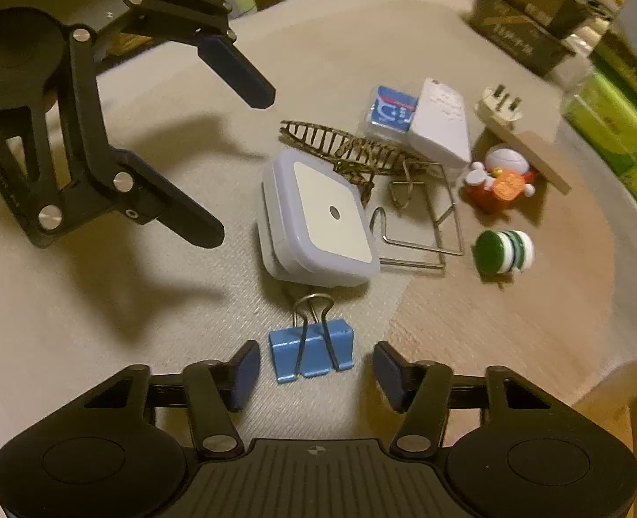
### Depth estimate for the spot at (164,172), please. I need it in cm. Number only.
18.5

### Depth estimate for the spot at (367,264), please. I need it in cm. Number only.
14.4

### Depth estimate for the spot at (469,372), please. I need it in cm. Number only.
16.4

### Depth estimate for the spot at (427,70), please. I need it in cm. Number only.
29.8

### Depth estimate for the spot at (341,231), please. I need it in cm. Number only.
13.9

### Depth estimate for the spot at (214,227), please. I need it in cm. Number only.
11.1

